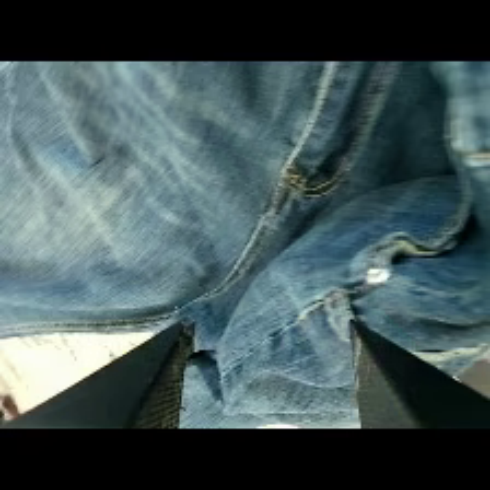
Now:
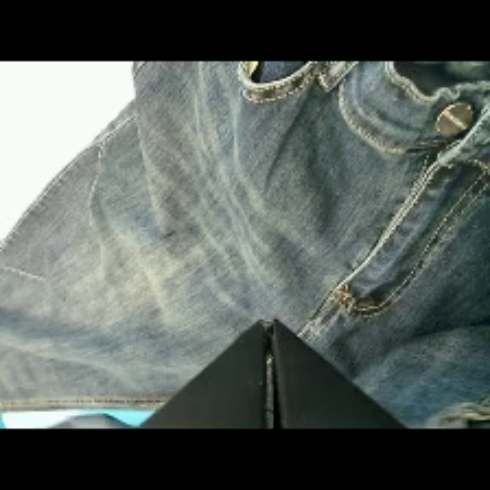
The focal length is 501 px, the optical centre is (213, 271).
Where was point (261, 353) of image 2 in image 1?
on the gripper
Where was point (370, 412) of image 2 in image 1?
on the gripper
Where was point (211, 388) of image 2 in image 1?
on the gripper
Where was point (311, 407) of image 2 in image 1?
on the gripper
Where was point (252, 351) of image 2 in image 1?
on the gripper
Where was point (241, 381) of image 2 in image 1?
on the gripper
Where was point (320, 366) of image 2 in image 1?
on the gripper
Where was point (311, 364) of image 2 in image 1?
on the gripper
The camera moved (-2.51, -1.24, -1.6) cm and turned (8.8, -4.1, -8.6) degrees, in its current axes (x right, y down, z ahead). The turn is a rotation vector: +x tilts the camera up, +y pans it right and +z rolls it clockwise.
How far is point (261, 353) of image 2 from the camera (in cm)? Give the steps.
Same point in image 1: it moves with the camera, so can't triangulate
Depth by eye ≈ 13.7 cm
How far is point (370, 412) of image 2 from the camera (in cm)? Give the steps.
Same point in image 1: it moves with the camera, so can't triangulate
Depth by eye ≈ 10.4 cm
